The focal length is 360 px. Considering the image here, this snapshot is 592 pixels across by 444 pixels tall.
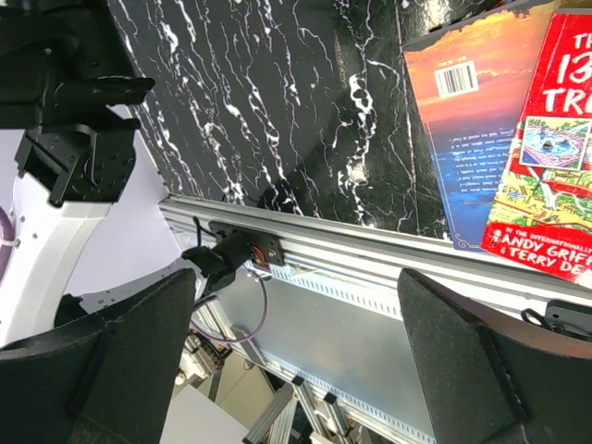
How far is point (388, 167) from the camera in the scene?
42.7cm

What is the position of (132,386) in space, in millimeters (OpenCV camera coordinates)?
(-43, 42, 93)

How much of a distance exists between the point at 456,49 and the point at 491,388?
0.889ft

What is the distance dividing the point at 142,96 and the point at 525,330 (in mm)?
309

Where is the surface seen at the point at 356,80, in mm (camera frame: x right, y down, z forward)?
(61, -156, 388)

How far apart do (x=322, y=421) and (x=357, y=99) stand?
92.6 cm

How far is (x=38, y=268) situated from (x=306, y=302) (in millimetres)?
491

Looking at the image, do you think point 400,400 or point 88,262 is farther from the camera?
point 88,262

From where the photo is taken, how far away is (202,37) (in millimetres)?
490

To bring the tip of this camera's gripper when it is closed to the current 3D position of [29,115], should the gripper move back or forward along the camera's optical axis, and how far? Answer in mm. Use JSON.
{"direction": "forward", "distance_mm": 94}

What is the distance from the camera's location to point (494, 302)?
0.442 meters

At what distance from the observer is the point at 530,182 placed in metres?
0.280

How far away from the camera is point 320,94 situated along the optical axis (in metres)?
0.426

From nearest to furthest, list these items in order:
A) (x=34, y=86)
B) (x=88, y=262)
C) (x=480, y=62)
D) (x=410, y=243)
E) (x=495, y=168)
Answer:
(x=34, y=86) < (x=480, y=62) < (x=495, y=168) < (x=410, y=243) < (x=88, y=262)

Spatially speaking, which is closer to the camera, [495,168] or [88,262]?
[495,168]

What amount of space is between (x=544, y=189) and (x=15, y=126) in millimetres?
383

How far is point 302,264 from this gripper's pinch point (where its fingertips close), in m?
0.506

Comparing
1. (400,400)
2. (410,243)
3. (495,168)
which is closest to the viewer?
(495,168)

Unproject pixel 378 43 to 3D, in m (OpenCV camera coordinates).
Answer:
(0.077, -0.178, 0.351)

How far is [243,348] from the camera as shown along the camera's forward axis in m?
1.102

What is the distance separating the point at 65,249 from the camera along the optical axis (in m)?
0.322

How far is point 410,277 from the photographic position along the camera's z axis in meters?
0.132

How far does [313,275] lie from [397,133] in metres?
0.330

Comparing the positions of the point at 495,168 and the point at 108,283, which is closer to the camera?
the point at 495,168

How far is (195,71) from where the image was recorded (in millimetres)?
537

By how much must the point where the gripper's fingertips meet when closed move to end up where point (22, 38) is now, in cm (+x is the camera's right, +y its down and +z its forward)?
(-16.5, -13.2, 6.7)

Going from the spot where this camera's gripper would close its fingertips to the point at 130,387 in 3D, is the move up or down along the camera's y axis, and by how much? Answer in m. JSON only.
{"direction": "down", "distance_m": 0.022}
